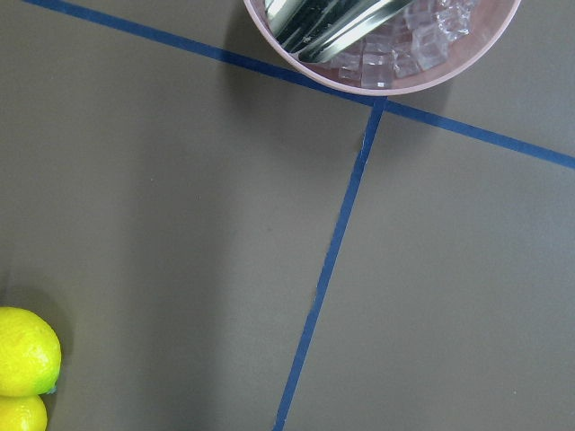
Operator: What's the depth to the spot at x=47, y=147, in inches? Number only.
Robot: 14.9
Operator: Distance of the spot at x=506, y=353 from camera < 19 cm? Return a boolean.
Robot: False
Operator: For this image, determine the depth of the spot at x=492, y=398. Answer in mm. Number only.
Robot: 414
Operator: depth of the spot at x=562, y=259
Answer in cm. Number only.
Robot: 39.9
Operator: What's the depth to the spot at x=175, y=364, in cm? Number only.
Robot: 40.4
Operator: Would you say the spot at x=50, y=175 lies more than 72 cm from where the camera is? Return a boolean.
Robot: False
